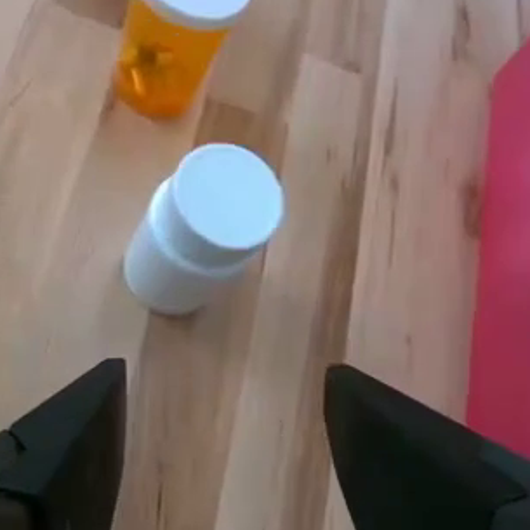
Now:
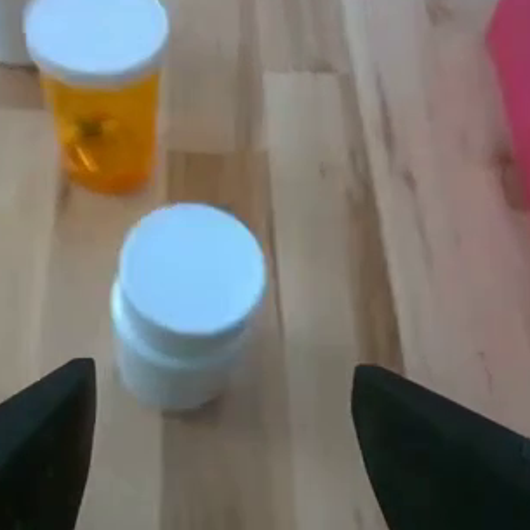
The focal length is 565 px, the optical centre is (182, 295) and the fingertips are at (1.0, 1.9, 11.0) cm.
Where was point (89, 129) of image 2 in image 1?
[146, 55]
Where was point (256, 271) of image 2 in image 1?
[275, 214]
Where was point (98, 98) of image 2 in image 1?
[170, 32]
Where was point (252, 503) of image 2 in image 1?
[203, 400]
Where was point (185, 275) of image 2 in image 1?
[223, 200]
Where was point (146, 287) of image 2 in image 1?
[192, 200]
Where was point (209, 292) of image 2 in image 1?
[239, 217]
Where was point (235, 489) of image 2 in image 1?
[193, 385]
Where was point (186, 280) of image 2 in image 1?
[223, 204]
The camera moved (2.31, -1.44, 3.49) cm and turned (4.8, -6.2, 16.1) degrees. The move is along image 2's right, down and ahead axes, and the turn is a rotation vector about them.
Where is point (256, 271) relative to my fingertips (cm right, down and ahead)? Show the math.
Same point in image 1: (275, 214)
Lens distortion: small
With the camera's turn undone = (275, 214) rotated by (-4.8, 6.2, -16.1) degrees = (317, 229)
Disparity in x = 317 − 256 = 61 px
Pixels from centre = 317 − 182 = 135 px
Depth = (focal length × move right − pixels from centre × move ahead) / disparity = (565 × 2.31 − 135 × 3.49) / 61 = (1305.15 − 471.15) / 61 = 834 / 61 = 13.7 cm
Right of the camera = (x − centre x) × depth / focal length = (256 − 182) × 13.7 / 565 = 1.8 cm
Down from the camera = (y − centre y) × depth / focal length = (271 − 295) × 13.7 / 565 = -0.6 cm
From the fingertips = (right, down, depth) − fingertips = (1.8, -0.6, 13.7) − (1.0, 1.9, 11.0) = (0.8, -2.5, 2.7) cm
If I closed now, would that point be between the fingertips? no
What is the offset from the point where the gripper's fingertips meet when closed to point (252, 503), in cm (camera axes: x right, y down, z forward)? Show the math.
Same point in image 1: (203, 400)
Lens distortion: small
With the camera's turn undone = (203, 400) rotated by (-4.8, 6.2, -16.1) degrees = (301, 432)
Disparity in y = 432 − 503 = -71 px
Pixels from centre = 432 − 295 = 137 px
Depth = (focal length × move down − pixels from centre × move ahead) / disparity = (565 × (-1.44) − 137 × 3.49) / (-71) = (-813.6 − 478.13) / (-71) = -1291.73 / (-71) = 18.2 cm
Right of the camera = (x − centre x) × depth / focal length = (252 − 182) × 18.2 / 565 = 2.3 cm
Down from the camera = (y − centre y) × depth / focal length = (503 − 295) × 18.2 / 565 = 6.7 cm
From the fingertips = (right, down, depth) − fingertips = (2.3, 6.7, 18.2) − (1.0, 1.9, 11.0) = (1.3, 4.8, 7.2) cm
If I closed now, would that point be between the fingertips? no
